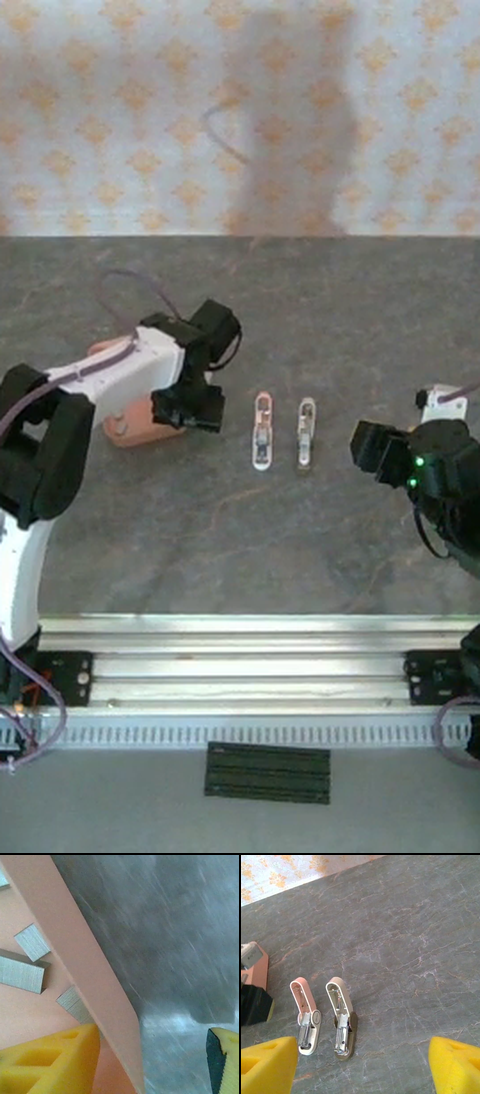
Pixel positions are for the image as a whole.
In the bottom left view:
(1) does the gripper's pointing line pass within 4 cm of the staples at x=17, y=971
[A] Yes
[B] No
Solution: B
